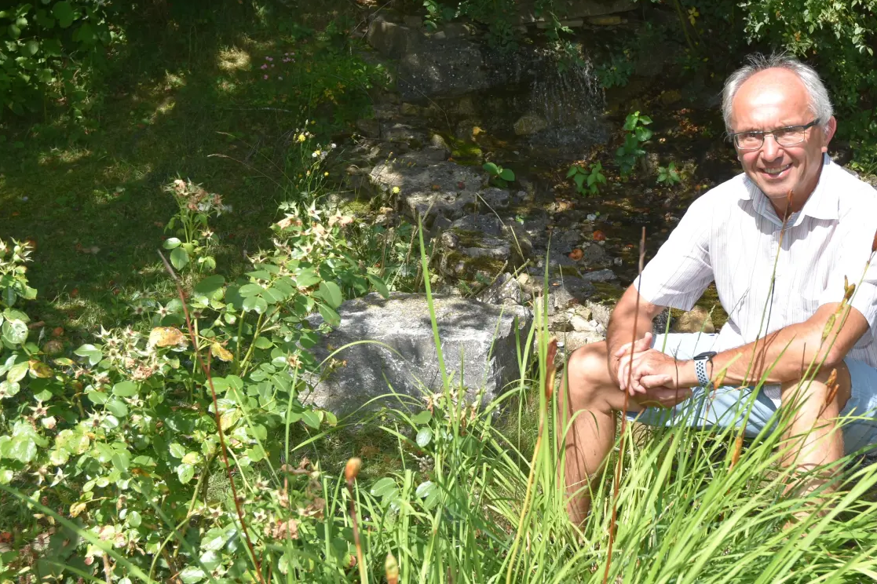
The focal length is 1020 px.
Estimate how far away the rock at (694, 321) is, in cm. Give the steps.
Edge pixels: (672, 328), (715, 329)
Physical span ≈ 26.5 cm
Span in pixels = √((715 - 672)² + (329 - 328)²) = 43 px
Distance = focal length × physical span / span in pixels = 1020 × 26.5 / 43 = 628.6 cm
